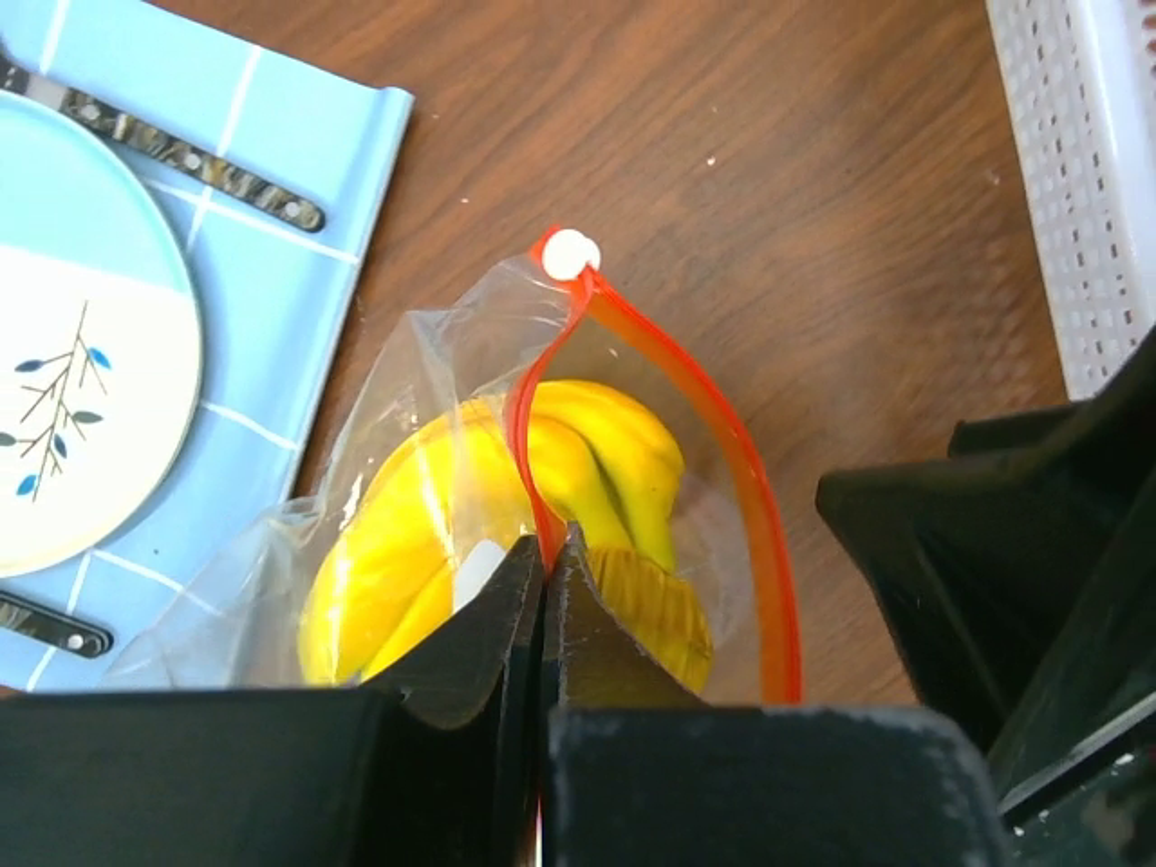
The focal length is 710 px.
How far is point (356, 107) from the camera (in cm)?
29.5
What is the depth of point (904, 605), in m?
0.161
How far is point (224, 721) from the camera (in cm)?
3.3
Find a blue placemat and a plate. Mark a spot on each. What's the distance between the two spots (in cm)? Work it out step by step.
Blue placemat: at (307, 127), depth ≈ 29.6 cm
Plate: at (98, 302), depth ≈ 29.8 cm
Difference in the image plane ≈ 11.7 cm
Depth difference = 29.8 - 29.6 = 0.2 cm
Distance = sqrt(difference in the image plane^2 + depth difference^2) = sqrt(11.7^2 + 0.2^2) = 11.7 cm
